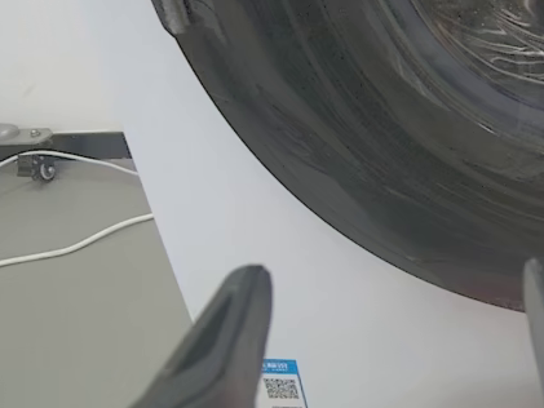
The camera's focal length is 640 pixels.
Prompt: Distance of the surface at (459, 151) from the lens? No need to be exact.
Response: 0.35m

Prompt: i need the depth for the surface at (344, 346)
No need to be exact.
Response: 0.49m

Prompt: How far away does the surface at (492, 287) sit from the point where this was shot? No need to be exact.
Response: 0.37m

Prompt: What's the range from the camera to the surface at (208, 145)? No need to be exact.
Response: 0.41m

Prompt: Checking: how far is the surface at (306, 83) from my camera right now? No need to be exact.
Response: 0.34m

